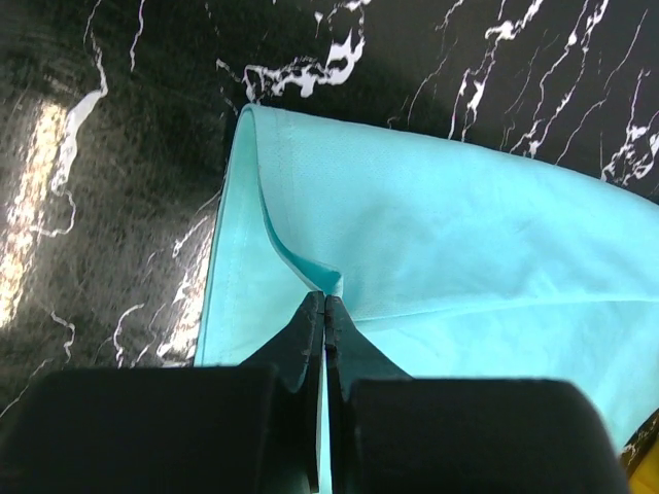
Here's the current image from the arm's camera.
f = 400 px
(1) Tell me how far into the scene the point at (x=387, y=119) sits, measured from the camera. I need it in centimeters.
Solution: About 22.5 centimeters
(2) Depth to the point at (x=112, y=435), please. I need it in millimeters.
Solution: About 31 millimeters
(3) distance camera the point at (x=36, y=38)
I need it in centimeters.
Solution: About 15.4 centimeters
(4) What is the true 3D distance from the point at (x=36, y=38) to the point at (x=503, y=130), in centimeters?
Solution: About 25.0 centimeters
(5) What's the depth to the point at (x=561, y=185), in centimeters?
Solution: About 28.4 centimeters
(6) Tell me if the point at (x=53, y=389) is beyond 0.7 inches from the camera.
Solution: Yes
